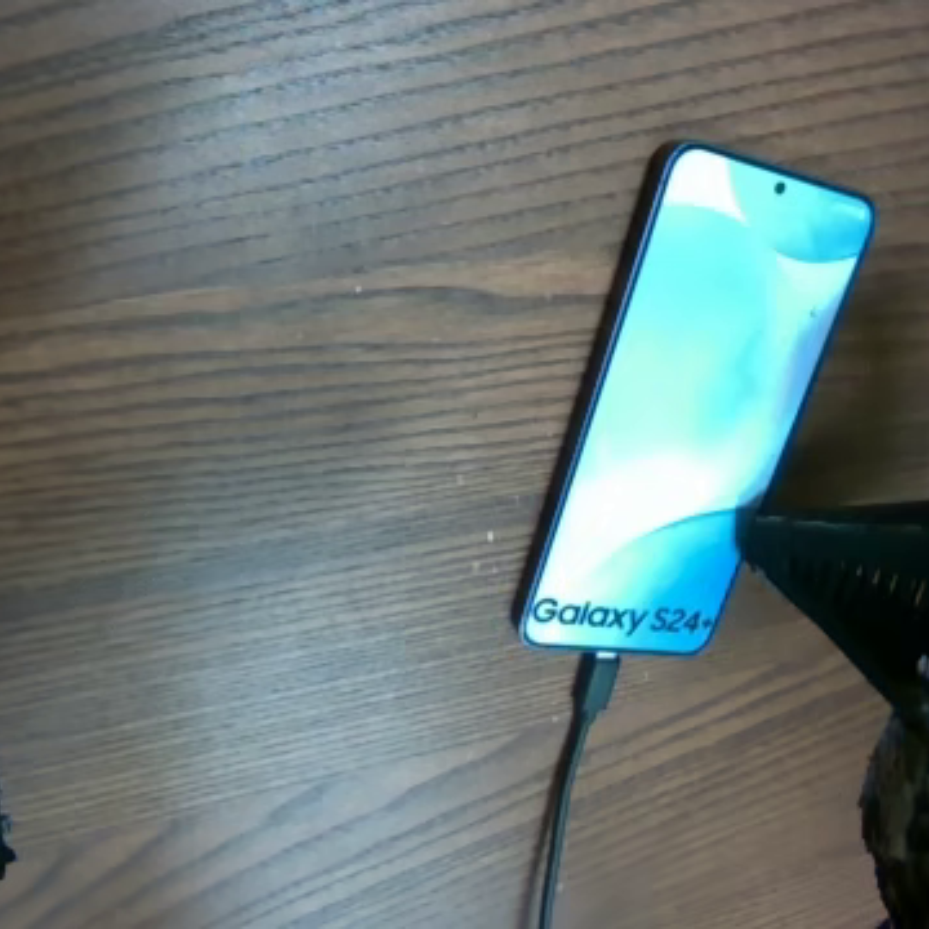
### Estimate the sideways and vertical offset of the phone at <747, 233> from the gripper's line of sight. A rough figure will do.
Right by 4 inches, then up by 1 inch.

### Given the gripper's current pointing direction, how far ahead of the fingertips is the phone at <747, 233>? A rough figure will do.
7 inches.

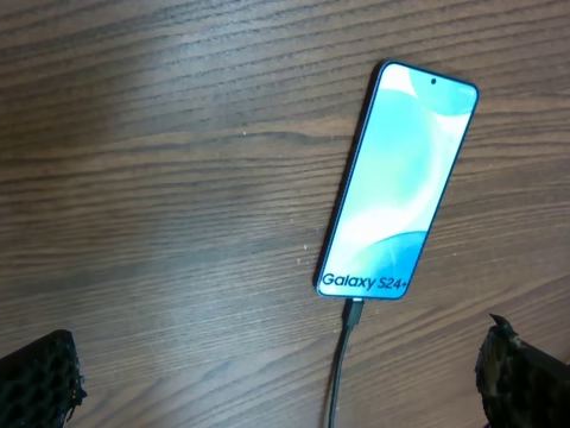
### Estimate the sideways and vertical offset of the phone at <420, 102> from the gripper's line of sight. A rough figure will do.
Right by 4 inches, then up by 1 inch.

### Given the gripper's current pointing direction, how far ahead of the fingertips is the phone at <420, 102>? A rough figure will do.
7 inches.

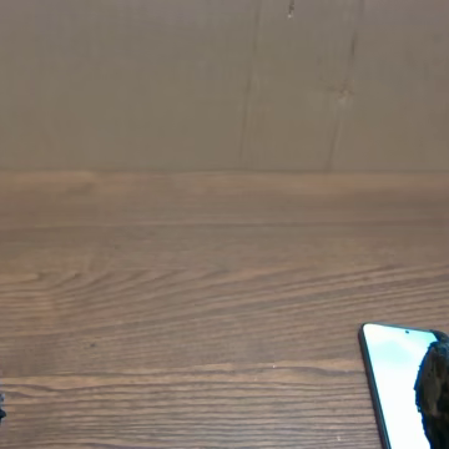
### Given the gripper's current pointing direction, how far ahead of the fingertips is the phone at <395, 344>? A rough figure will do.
7 inches.

